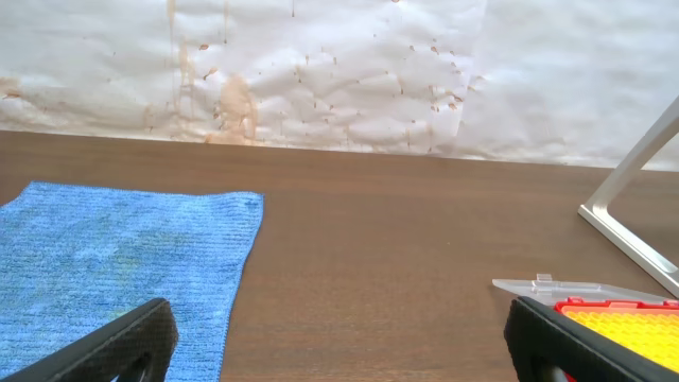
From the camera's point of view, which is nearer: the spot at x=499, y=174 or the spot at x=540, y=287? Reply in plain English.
Going with the spot at x=540, y=287.
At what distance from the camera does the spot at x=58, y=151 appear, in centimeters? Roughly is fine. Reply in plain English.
It's 53 centimetres away.
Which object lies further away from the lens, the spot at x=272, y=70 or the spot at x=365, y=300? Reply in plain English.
The farther one is the spot at x=272, y=70.
